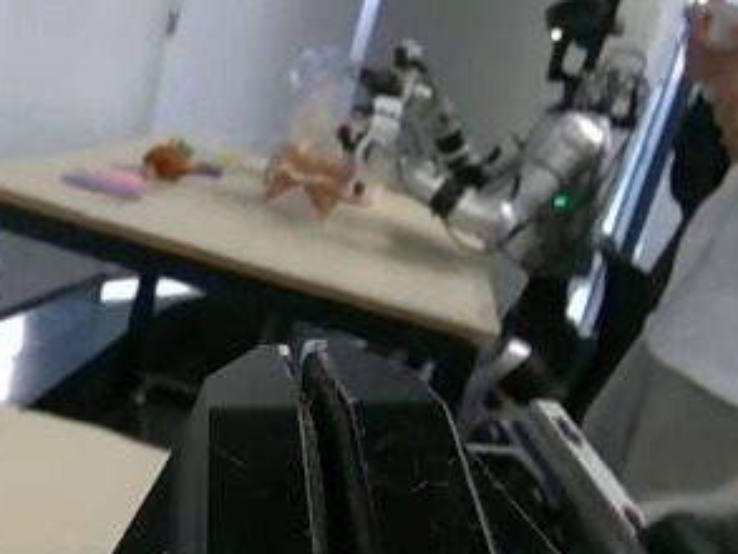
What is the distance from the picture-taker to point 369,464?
70 millimetres

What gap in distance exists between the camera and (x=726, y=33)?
0.890m

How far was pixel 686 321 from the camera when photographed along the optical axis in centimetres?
102.8

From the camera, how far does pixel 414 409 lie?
0.078 meters

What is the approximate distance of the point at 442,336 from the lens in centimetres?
130.4

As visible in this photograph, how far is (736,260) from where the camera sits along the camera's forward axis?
39.73 inches

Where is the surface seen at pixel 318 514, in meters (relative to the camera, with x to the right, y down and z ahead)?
(-0.004, 0.016, 0.067)

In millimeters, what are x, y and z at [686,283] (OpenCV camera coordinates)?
(312, 8, 1051)

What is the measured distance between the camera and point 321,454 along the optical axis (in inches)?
2.89

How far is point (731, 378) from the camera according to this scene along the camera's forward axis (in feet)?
3.216

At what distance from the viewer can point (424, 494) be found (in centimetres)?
6.9
